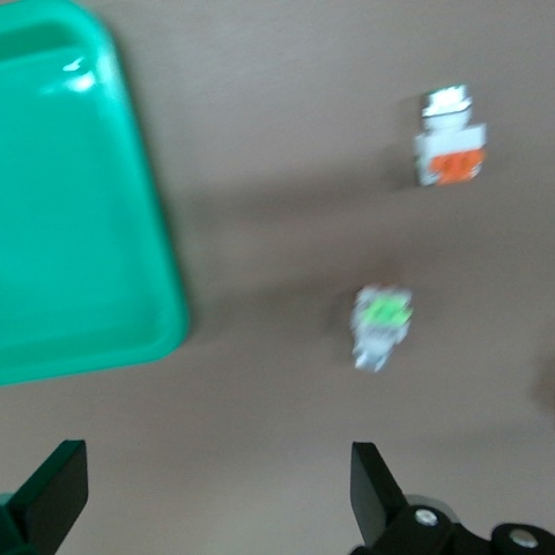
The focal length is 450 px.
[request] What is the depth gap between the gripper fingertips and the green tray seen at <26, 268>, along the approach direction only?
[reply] Around 21.5 centimetres forward.
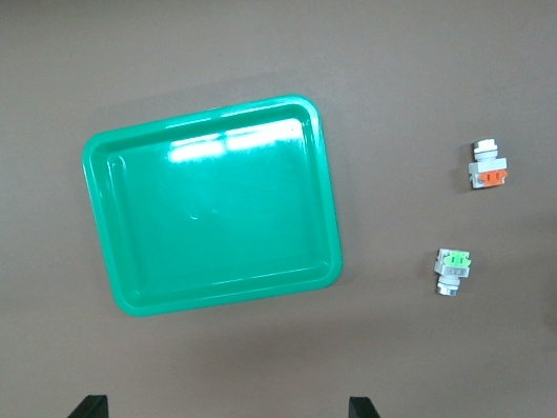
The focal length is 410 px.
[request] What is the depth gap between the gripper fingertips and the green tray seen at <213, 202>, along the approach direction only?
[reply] Around 43.4 centimetres forward.
